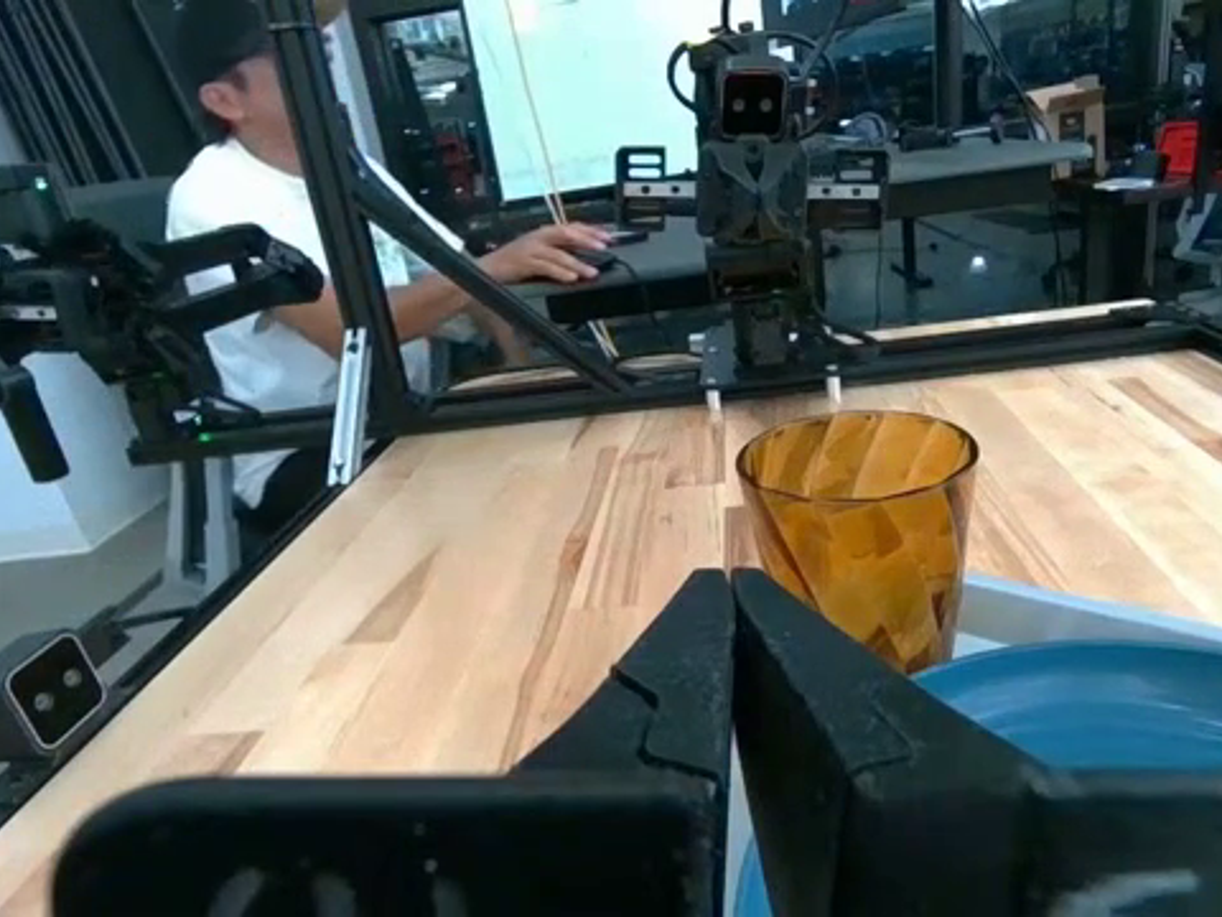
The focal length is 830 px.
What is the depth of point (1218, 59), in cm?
195.2
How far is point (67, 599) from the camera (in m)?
2.514
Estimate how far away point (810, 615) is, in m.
0.089
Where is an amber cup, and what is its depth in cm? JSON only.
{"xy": [836, 531], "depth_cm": 28.1}
